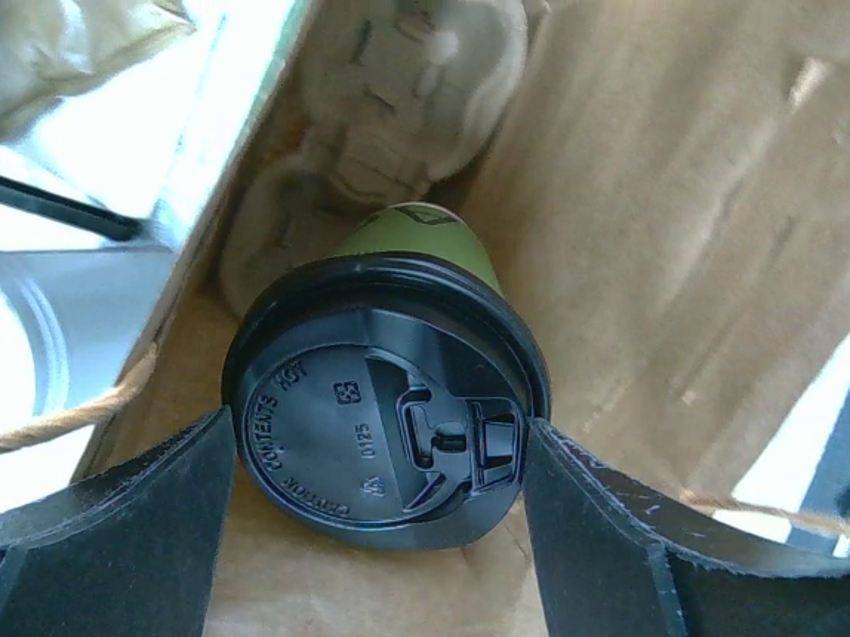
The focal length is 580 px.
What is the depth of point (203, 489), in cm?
12.7
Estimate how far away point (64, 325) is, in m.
0.286
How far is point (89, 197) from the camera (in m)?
0.391
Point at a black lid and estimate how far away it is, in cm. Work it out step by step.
Position in the image: (385, 381)
Edges: (234, 339), (524, 451)
Span in the image = √((524 - 234)² + (451 - 339)²) = 311 px
Real span ≈ 7.8 cm
Distance from the camera = focal length · real span / span in the image = 580 · 7.8 / 311 = 14.5 cm
